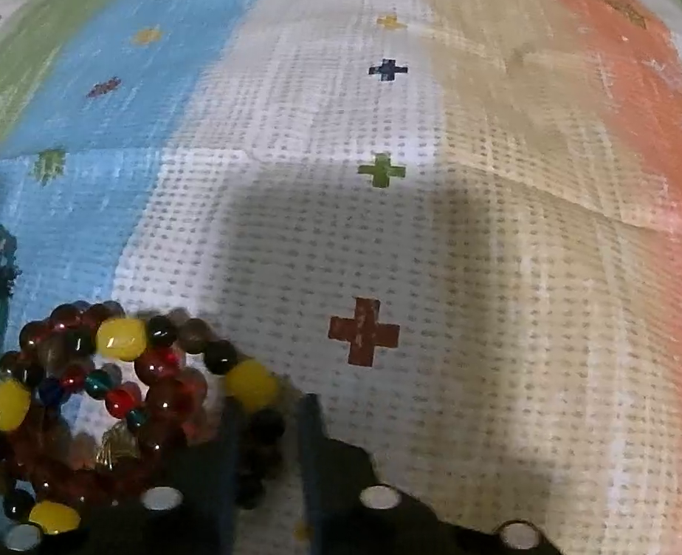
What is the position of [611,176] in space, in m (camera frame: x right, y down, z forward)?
(0.114, -0.043, 0.163)

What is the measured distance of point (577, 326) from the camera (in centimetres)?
13.0

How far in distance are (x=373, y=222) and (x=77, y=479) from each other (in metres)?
0.120

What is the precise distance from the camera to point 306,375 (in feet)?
0.407

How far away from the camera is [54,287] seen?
0.460ft

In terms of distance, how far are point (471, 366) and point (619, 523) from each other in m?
0.070

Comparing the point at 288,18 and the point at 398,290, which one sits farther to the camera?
the point at 288,18

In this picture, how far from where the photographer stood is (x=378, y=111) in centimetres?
17.5

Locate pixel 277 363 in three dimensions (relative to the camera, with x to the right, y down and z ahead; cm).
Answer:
(-1.8, 2.4, 12.6)

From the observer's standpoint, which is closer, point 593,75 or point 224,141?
point 224,141

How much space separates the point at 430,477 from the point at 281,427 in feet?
0.139

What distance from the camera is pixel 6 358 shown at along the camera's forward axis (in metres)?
0.121

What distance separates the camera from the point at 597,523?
0.335 feet

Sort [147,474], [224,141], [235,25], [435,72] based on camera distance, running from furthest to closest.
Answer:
[235,25] > [435,72] > [224,141] > [147,474]

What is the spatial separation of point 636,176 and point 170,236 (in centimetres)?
19.2

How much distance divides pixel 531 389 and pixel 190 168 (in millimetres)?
141

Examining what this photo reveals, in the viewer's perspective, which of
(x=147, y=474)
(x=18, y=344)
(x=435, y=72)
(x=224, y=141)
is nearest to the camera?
(x=147, y=474)

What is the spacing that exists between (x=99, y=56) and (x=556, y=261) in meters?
0.256

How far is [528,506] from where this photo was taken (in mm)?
106

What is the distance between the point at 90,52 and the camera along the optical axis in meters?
0.220

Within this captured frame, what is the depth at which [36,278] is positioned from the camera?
14.2 centimetres

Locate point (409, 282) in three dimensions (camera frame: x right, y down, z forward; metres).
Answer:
(0.021, 0.001, 0.137)
